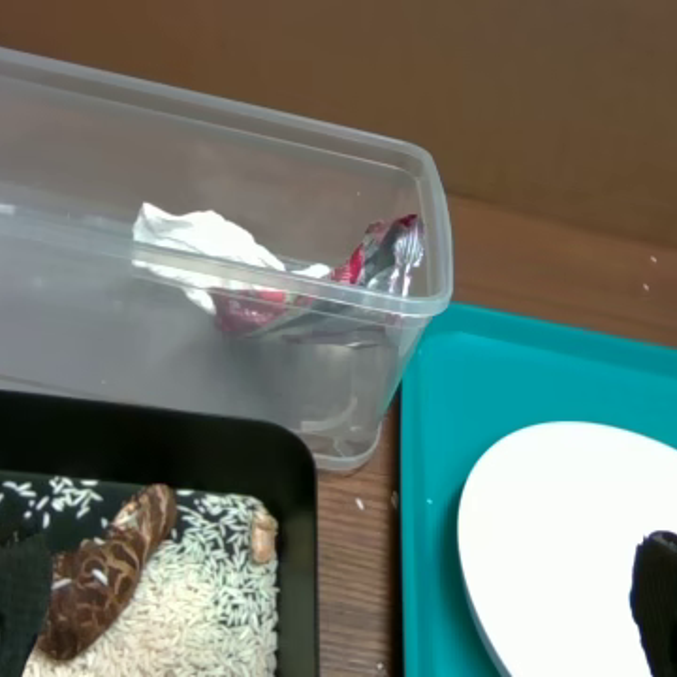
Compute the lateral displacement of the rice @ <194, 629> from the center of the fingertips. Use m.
Something like 0.055 m left.
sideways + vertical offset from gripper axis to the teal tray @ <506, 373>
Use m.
It's 0.105 m right and 0.120 m down.
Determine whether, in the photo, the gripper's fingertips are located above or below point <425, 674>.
In the photo, the gripper's fingertips are above point <425, 674>.
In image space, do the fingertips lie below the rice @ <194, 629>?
No.
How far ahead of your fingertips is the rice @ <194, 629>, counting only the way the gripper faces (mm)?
Estimated 84 mm.
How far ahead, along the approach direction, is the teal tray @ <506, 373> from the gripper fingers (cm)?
Looks like 27.4 cm.
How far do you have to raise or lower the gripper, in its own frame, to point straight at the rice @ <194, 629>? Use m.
You'd move 0.123 m down.
